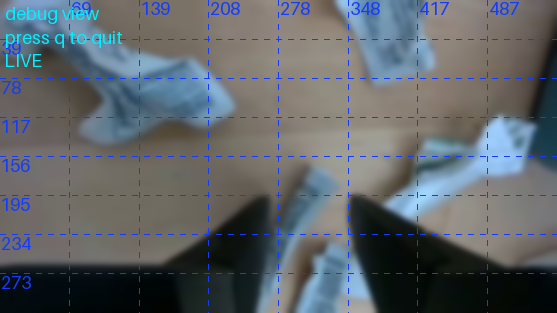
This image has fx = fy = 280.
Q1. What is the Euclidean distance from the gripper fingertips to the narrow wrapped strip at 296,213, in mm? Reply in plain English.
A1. Measured from the fingertips, the narrow wrapped strip at 296,213 is 7 millimeters away.

